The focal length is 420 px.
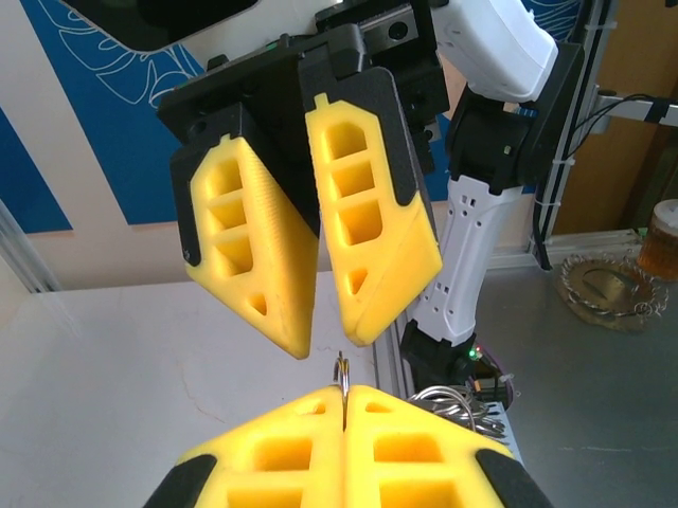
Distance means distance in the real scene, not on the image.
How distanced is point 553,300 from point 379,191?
2.390ft

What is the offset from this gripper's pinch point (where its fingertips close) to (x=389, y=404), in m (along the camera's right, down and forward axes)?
(0.008, -0.005, -0.013)

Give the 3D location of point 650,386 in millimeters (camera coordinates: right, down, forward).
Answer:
(441, 189, 584)

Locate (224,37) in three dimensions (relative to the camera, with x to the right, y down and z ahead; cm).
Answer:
(-4.2, -7.8, 14.9)

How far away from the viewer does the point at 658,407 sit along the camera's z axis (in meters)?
0.561

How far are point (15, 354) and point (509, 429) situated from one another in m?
0.828

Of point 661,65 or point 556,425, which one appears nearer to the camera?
point 556,425

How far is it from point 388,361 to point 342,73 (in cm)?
59.8

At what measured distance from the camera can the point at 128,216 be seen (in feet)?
2.589

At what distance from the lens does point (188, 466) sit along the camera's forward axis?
0.207 ft

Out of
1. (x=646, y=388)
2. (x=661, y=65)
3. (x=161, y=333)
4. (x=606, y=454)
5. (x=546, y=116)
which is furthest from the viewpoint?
(x=661, y=65)

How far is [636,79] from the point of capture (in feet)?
2.751

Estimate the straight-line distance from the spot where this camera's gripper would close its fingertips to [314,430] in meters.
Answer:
0.023

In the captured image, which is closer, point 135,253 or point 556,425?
point 556,425

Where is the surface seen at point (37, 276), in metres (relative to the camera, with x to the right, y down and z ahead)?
(-0.627, 0.049, 0.855)

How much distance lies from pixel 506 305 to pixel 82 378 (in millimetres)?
730

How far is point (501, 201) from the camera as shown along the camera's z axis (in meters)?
0.406

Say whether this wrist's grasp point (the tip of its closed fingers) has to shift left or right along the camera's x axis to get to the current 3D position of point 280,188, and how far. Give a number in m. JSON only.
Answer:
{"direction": "left", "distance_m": 0.021}

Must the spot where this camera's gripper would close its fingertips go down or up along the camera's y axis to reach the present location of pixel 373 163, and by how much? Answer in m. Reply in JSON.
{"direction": "up", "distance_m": 0.058}

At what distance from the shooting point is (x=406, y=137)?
0.346 ft

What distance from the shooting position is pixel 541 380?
60.9 centimetres

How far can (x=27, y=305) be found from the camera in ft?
2.744

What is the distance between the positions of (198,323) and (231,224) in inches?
27.03

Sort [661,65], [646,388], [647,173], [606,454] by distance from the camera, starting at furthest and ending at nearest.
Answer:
1. [647,173]
2. [661,65]
3. [646,388]
4. [606,454]

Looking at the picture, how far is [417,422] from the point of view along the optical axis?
0.073 metres

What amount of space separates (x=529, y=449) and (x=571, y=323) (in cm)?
24.6

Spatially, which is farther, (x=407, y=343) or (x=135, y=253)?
(x=135, y=253)
